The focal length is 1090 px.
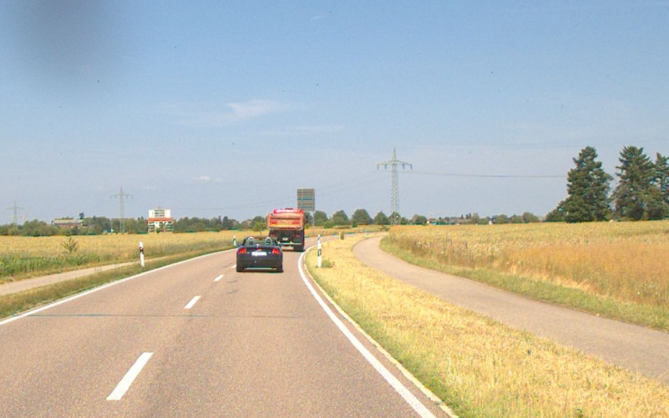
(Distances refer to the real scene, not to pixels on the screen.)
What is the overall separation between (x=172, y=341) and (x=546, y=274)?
24.1 m

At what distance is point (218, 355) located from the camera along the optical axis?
13616 mm

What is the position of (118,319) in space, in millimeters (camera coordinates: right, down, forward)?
(-3735, 1823, 18677)

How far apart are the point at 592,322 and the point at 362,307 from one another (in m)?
4.84

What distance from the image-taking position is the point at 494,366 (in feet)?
39.7

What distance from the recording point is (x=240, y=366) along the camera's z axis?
12442mm

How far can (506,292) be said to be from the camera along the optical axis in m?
33.5

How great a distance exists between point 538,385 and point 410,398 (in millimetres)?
1558

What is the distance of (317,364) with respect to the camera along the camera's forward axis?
12799 millimetres

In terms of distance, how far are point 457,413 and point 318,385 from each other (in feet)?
5.72

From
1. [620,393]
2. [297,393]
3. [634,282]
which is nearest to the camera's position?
[297,393]

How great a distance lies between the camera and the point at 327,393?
1048cm

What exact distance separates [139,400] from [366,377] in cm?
299

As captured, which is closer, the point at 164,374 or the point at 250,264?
the point at 164,374

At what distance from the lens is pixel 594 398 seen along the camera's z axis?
10.8m

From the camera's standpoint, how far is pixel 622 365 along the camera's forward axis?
1447cm

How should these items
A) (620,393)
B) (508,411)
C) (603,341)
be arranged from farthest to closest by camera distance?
1. (603,341)
2. (620,393)
3. (508,411)

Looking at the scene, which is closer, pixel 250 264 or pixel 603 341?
pixel 603 341

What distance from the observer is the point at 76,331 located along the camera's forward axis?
53.9 ft

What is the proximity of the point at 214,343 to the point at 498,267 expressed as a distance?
98.6 feet

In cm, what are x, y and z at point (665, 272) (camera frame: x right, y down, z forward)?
(809, 150, 2733)

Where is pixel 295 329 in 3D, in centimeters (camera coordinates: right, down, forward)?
(-62, 182, 1723)
